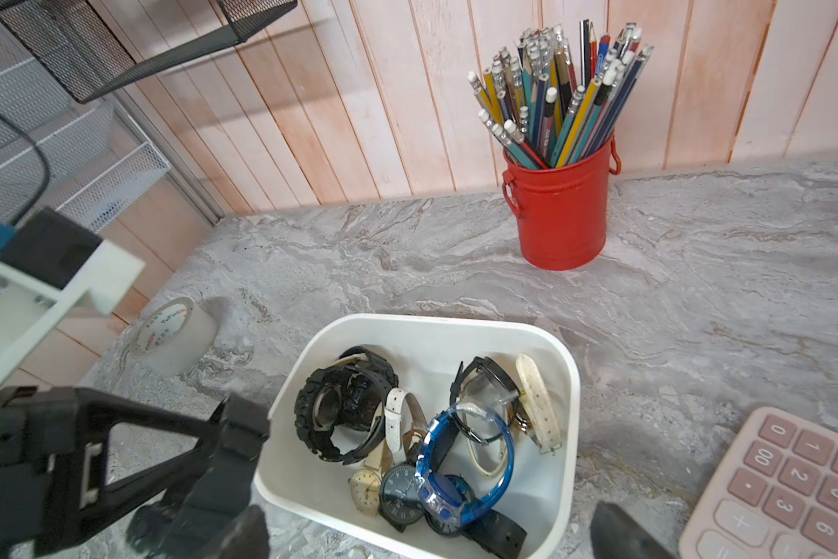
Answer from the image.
remaining stroke from the fingertips to the pink calculator located at (835, 516) (millimetres): 76
the pink calculator located at (835, 516) left-right relation to gripper: right
